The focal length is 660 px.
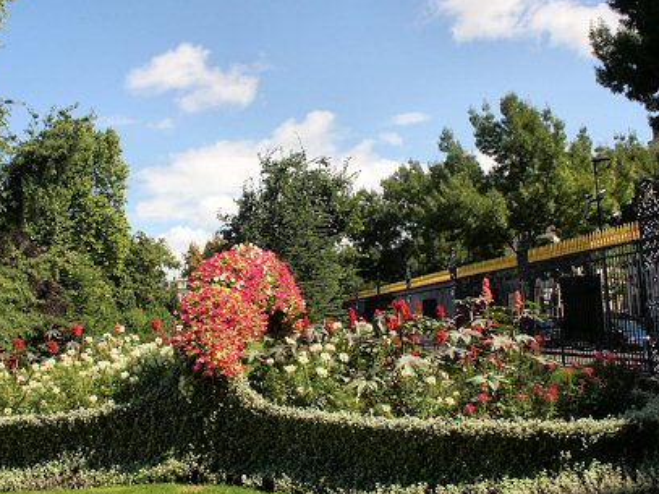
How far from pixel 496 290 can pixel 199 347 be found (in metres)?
8.65

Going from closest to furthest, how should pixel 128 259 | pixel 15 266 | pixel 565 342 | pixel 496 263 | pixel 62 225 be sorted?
1. pixel 565 342
2. pixel 496 263
3. pixel 15 266
4. pixel 62 225
5. pixel 128 259

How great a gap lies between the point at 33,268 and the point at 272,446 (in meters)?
16.7

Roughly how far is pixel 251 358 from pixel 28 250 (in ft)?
60.6

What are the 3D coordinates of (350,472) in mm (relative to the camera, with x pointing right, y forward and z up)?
(175, 5707, -1917)

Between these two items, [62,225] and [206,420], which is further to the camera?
[62,225]

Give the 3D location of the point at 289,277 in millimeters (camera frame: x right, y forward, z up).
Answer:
(-449, 7284, -338)

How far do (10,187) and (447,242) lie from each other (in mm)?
21013

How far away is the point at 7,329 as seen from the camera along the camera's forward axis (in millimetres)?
16473

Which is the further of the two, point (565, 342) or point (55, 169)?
point (55, 169)

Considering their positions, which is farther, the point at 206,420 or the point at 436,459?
the point at 206,420

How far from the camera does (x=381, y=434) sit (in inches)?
219

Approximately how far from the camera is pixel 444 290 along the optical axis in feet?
57.7

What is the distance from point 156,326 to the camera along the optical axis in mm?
7956

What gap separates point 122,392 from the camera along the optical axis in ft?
23.5

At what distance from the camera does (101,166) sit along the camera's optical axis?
32785 millimetres

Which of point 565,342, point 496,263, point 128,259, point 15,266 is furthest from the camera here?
point 128,259

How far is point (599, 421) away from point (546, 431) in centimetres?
47

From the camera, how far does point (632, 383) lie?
6.68m

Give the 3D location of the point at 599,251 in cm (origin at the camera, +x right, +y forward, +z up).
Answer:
(395, 996, -7)

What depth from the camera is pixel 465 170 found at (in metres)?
33.0

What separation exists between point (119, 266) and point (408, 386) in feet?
92.9

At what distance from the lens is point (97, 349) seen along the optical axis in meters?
8.81
